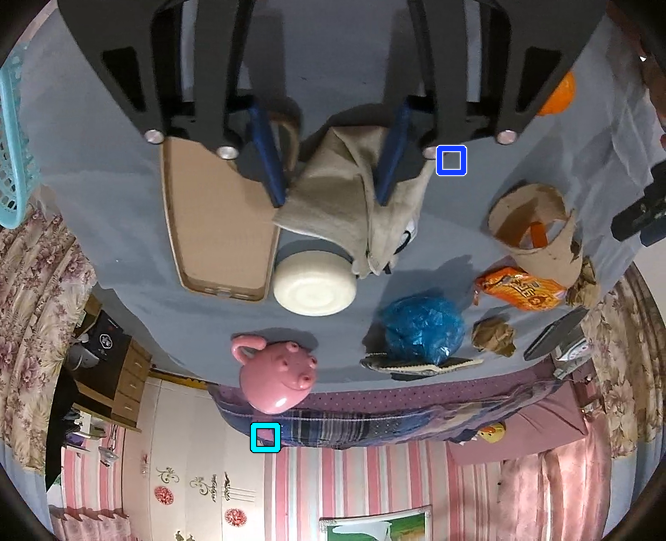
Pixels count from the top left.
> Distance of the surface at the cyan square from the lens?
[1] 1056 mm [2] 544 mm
1
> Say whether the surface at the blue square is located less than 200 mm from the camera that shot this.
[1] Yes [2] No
1
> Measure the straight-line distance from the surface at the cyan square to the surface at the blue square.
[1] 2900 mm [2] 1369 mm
2
